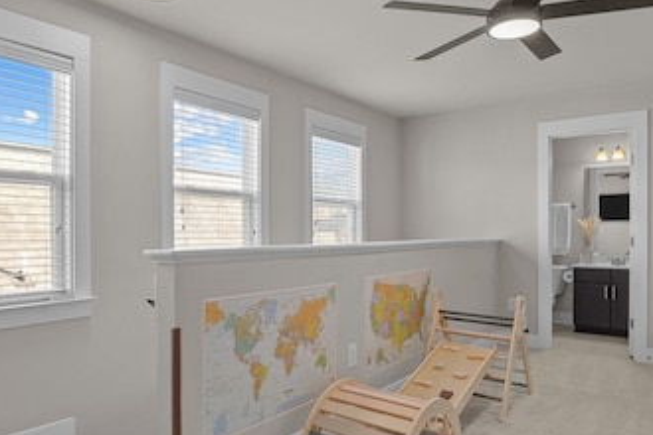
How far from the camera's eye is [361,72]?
419cm

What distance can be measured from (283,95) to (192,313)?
103 inches

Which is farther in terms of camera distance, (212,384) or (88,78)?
(88,78)

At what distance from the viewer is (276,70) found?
13.5ft

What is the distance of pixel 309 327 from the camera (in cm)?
259

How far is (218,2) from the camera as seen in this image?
296 cm

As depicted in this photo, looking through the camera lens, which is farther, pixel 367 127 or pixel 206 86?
pixel 367 127

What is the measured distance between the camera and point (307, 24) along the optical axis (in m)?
3.26

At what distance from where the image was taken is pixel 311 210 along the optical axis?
4.41 m

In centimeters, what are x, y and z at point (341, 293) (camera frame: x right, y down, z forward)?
(9, 44, 282)

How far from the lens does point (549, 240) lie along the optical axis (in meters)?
4.81

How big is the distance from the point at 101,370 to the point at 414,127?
4133mm

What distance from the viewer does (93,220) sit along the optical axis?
9.47 ft

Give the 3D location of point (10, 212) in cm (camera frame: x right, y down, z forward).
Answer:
(-162, -2, 261)

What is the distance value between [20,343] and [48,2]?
1802mm

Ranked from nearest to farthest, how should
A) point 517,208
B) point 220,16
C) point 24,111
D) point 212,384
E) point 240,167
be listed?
point 212,384
point 24,111
point 220,16
point 240,167
point 517,208

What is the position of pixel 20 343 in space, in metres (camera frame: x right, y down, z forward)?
(-1.55, 0.64, 2.56)

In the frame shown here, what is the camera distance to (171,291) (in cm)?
198

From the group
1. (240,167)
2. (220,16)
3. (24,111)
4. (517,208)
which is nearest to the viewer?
(24,111)

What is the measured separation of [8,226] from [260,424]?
1634mm

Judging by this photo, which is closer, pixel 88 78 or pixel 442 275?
pixel 88 78

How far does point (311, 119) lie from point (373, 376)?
2.37 metres

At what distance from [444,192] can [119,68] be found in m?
3.60
